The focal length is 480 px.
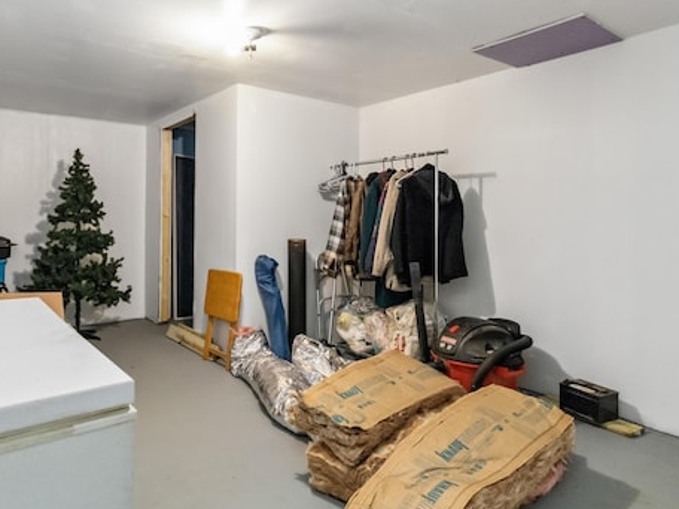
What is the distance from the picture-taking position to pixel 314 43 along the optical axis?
290 centimetres

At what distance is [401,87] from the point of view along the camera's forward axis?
154 inches

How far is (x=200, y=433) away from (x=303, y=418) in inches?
29.5

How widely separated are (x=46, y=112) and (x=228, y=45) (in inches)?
113

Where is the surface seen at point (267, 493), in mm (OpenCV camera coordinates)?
(-330, 1069, 2149)

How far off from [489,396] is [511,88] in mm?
2251

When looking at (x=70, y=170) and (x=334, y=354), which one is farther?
(x=70, y=170)

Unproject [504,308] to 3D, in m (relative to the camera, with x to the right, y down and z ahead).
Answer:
(1.19, 0.39, 3.65)

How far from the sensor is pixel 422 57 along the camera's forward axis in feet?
10.5

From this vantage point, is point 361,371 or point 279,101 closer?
point 361,371

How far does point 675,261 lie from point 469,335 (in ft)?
3.88

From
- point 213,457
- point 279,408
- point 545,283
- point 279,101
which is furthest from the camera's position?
point 279,101

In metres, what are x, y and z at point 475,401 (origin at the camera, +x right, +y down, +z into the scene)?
(0.63, 0.68, 2.33)

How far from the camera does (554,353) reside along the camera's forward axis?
3394mm

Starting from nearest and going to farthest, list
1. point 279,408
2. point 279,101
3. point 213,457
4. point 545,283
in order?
point 213,457 < point 279,408 < point 545,283 < point 279,101

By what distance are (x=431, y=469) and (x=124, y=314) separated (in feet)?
14.6

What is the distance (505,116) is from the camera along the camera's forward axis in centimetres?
357

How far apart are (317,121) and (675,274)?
2.86 metres

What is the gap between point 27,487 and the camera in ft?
2.13

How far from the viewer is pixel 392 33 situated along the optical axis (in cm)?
277

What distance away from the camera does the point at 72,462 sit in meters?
0.69

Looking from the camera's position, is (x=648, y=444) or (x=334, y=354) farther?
(x=334, y=354)

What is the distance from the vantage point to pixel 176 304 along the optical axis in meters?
5.31
